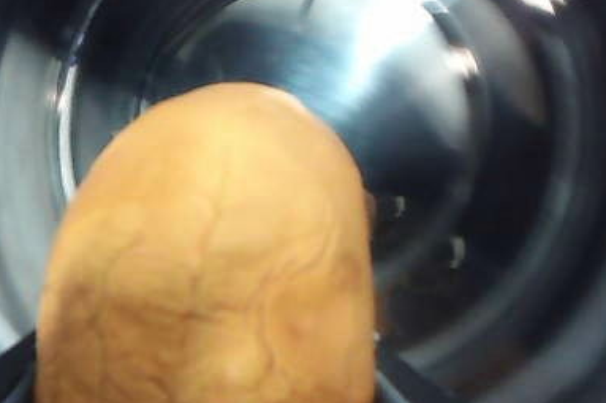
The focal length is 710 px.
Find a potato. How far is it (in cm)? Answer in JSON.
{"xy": [204, 389], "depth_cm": 8.6}
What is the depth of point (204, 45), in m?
0.31
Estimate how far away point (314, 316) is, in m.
0.09
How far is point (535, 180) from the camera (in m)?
0.24
